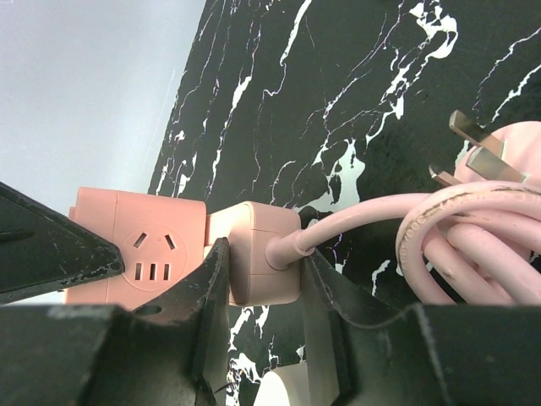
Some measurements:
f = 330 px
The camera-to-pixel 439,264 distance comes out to 9.0 centimetres.
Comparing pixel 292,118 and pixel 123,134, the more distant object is pixel 123,134.
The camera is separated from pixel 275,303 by 13.4 centimetres.
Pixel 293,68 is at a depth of 20.5 centimetres.
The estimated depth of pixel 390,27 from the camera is 15.5 centimetres.
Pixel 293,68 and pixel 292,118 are 3.2 centimetres apart.
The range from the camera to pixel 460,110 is 12.9 centimetres.
